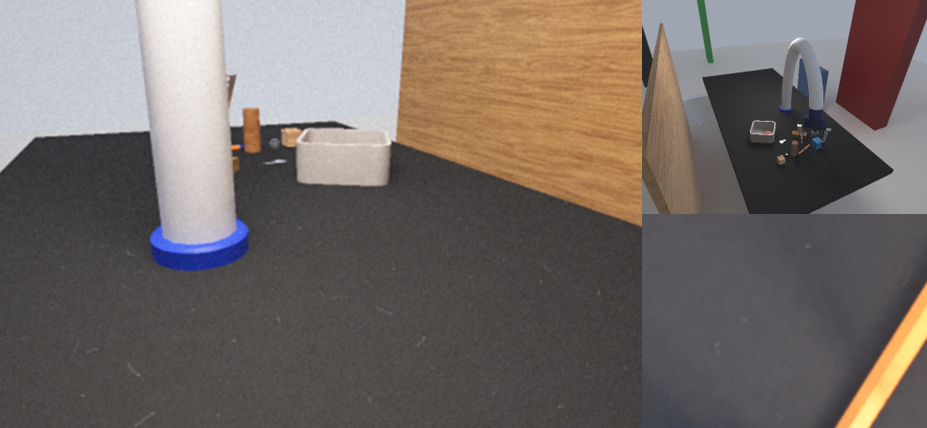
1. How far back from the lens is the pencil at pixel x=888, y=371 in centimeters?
Approximately 14 cm
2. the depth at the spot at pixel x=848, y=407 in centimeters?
Approximately 15 cm
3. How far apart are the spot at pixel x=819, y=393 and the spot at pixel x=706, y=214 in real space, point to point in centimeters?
Approximately 8 cm
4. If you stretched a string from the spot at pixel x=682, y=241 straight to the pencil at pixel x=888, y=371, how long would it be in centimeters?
Approximately 8 cm
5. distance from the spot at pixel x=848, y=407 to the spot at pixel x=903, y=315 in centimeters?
Approximately 4 cm
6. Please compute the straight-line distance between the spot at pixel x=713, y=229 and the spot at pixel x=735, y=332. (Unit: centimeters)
Approximately 4 cm
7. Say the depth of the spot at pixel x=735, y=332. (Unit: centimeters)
Approximately 14 cm
